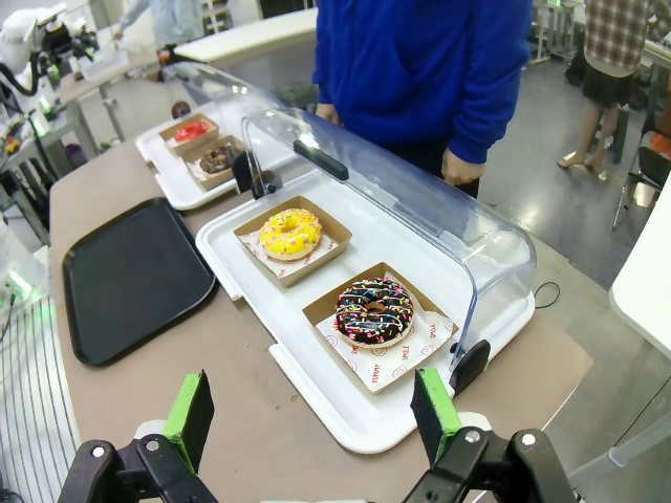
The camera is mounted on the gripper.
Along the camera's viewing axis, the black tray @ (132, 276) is 58.0 centimetres out.
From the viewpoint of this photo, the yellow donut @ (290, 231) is 56.8 centimetres away.
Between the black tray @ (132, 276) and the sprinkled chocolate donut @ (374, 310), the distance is 41.7 centimetres.
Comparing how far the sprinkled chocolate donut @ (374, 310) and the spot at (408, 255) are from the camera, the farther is the spot at (408, 255).
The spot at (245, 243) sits 57.7 centimetres from the camera.
